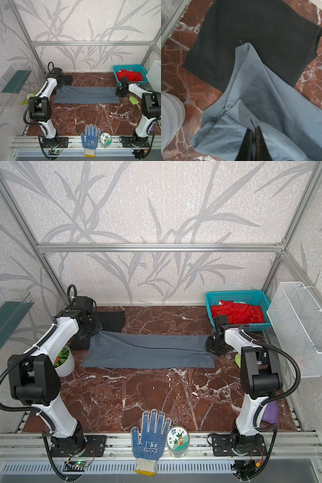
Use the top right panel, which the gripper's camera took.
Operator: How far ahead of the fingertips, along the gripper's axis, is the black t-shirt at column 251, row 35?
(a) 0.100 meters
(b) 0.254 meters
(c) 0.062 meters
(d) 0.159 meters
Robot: (d)
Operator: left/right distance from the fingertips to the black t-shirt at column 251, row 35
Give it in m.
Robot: 0.003 meters to the left
